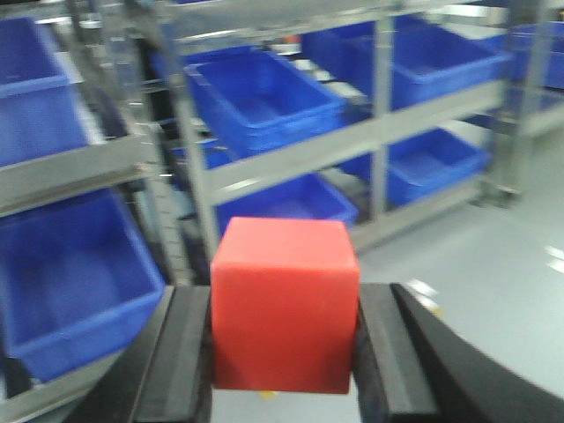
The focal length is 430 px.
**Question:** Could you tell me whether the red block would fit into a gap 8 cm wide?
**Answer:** Yes.

